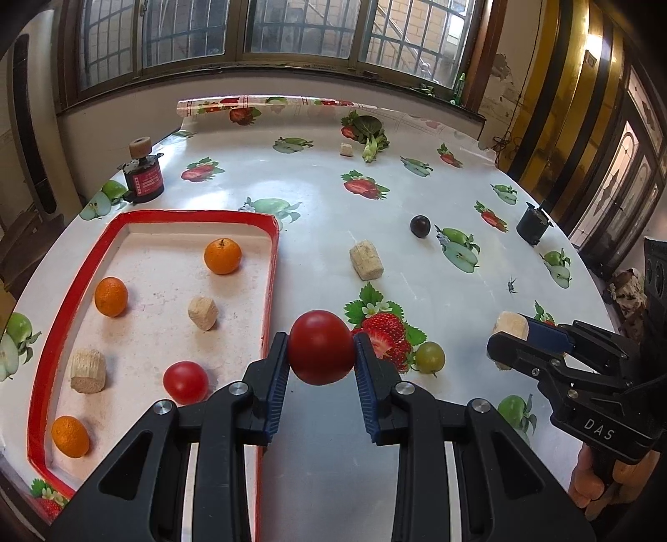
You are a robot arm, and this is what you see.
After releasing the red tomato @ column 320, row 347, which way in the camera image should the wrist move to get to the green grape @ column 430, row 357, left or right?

Right

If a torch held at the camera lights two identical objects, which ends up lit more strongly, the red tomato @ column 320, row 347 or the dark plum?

The red tomato

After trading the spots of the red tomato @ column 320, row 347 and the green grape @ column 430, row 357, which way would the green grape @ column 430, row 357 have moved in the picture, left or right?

Left

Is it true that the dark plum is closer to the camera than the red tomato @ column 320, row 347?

No

